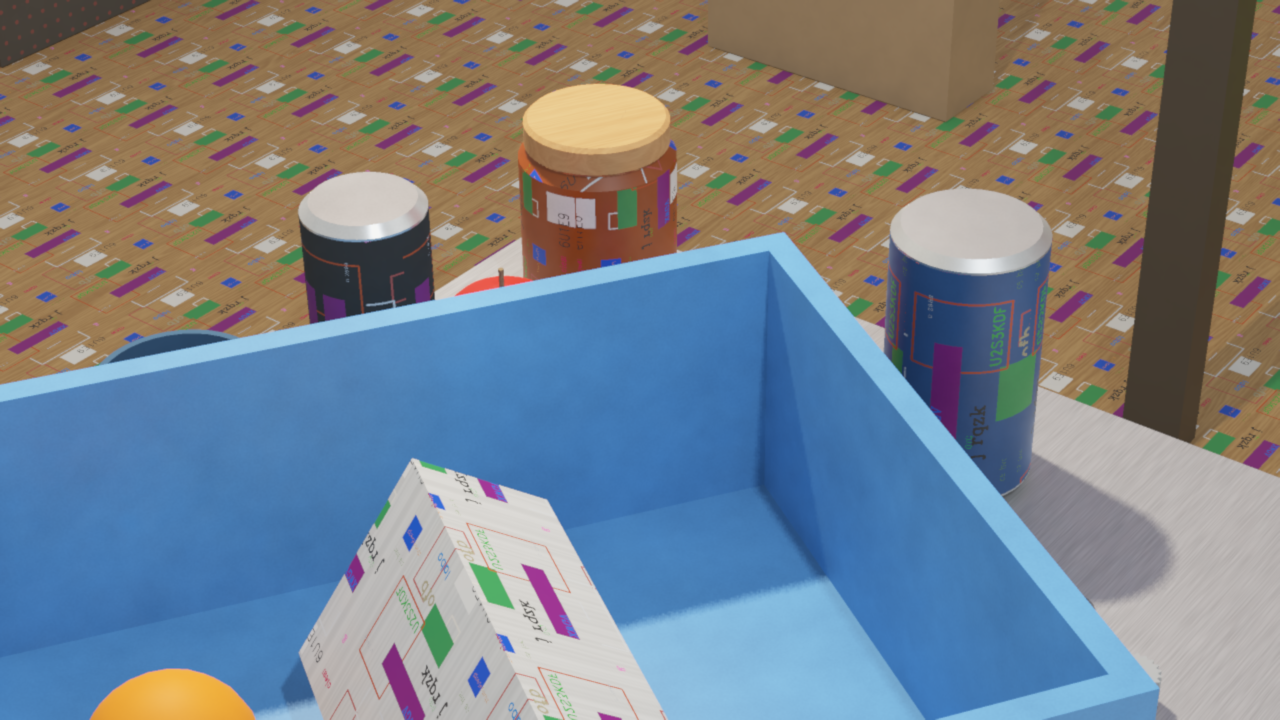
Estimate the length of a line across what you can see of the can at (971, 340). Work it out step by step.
Real size: about 6.4 cm
Edges: (885, 332), (1041, 347)
Size in the image = sqrt((1041 - 885)^2 + (347 - 332)^2) = 157 px
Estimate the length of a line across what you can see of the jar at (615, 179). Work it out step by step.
Real size: about 7.4 cm
Edges: (519, 184), (676, 177)
Size in the image = sqrt((676 - 519)^2 + (184 - 177)^2) = 157 px
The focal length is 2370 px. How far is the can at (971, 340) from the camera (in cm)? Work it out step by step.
Distance from the camera = focal length * real size / size in the image = 2370 * 6.4 / 157 = 96.6 cm
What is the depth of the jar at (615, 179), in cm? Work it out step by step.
Distance from the camera = focal length * real size / size in the image = 2370 * 7.4 / 157 = 111.7 cm
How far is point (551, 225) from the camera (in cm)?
111.1
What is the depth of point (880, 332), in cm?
112.8
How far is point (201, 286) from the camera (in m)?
2.908
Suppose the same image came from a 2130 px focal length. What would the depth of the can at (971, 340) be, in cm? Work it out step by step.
Distance from the camera = focal length * real size / size in the image = 2130 * 6.4 / 157 = 86.8 cm
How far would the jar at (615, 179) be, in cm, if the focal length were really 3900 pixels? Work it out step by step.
Distance from the camera = focal length * real size / size in the image = 3900 * 7.4 / 157 = 183.8 cm
